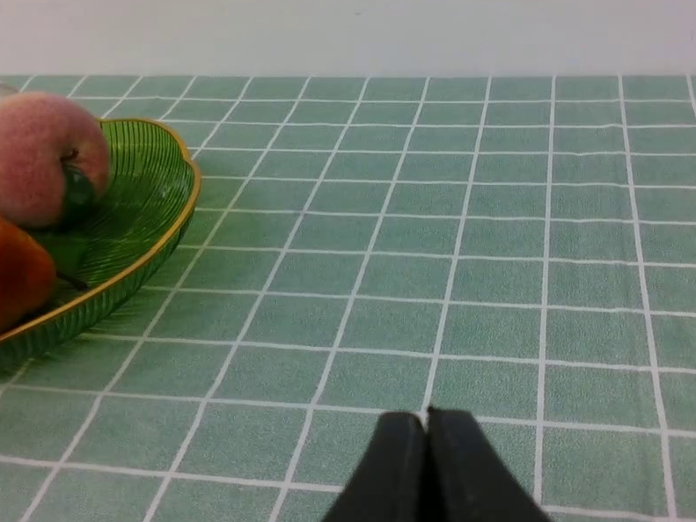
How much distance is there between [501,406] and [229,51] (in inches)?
16.58

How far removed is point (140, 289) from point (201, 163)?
0.456ft

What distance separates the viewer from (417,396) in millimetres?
336

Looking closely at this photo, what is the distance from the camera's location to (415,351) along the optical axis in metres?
0.358

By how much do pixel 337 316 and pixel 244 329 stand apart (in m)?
0.045

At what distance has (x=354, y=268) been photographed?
0.418 m

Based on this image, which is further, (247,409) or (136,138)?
(136,138)

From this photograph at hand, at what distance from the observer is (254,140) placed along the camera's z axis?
555 millimetres

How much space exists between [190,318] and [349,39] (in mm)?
303

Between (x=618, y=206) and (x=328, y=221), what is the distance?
0.535 feet

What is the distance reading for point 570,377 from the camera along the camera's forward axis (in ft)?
1.095

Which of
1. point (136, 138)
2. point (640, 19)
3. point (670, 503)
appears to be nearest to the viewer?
point (670, 503)

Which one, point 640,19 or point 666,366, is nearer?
point 666,366

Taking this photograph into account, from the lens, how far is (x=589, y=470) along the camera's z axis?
29.3 cm

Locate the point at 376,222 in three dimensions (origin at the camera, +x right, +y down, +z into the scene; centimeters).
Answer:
(1.6, -2.2, 45.1)

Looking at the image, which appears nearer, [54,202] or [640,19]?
[54,202]

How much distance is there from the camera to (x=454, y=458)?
9.7 centimetres

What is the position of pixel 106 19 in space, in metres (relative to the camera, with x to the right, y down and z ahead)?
(-0.191, -0.192, 0.651)

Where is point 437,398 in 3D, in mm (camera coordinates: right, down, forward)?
(38, 58, 334)

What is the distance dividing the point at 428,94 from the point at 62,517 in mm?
389

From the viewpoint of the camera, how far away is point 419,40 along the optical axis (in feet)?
1.976

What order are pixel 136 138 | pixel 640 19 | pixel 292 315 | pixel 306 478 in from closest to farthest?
pixel 306 478 → pixel 292 315 → pixel 136 138 → pixel 640 19

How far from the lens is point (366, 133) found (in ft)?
1.784
